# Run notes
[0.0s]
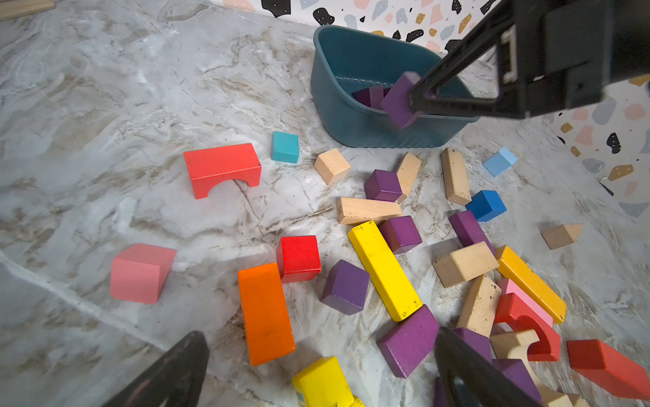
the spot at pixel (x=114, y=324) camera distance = 14.9 centimeters
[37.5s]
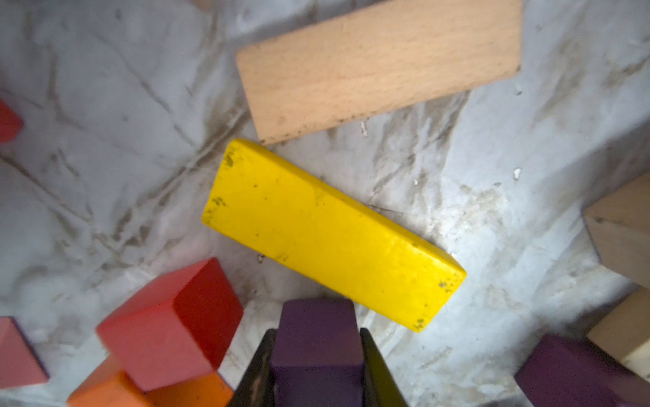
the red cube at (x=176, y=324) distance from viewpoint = 7.1 centimeters
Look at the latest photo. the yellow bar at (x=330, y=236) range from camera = 7.2 centimeters
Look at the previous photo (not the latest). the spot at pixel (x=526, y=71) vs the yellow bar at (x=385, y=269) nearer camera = the spot at pixel (x=526, y=71)
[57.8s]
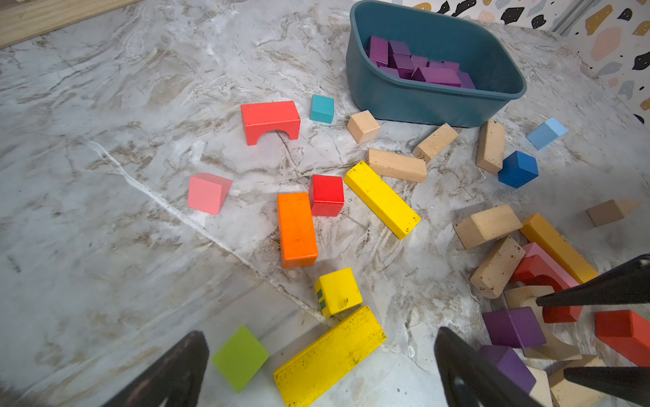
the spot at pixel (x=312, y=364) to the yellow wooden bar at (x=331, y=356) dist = 1.5 centimeters
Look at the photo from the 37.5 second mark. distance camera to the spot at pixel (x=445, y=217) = 8.5 centimeters
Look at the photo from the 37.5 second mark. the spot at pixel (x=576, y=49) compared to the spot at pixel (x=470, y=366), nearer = the spot at pixel (x=576, y=49)
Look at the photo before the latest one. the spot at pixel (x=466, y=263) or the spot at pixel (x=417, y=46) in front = the spot at pixel (x=417, y=46)
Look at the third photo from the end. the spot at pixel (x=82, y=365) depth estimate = 13.6 centimeters
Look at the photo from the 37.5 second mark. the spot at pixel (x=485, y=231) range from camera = 8.6 centimeters
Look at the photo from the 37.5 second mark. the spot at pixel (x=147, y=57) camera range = 7.1 centimeters
